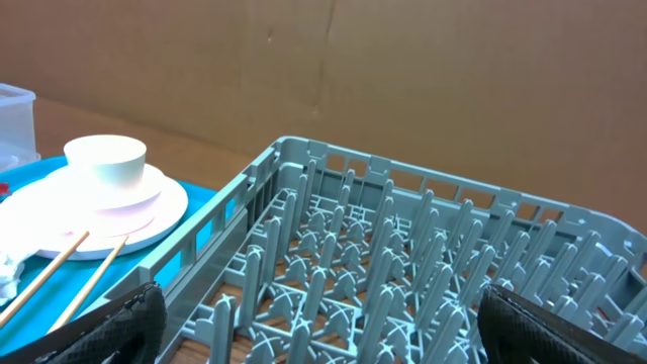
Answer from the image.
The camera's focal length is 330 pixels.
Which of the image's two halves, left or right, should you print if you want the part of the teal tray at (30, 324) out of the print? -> Right
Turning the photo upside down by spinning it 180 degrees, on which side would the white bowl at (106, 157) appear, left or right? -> Right
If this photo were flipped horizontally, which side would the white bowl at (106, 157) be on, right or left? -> Right
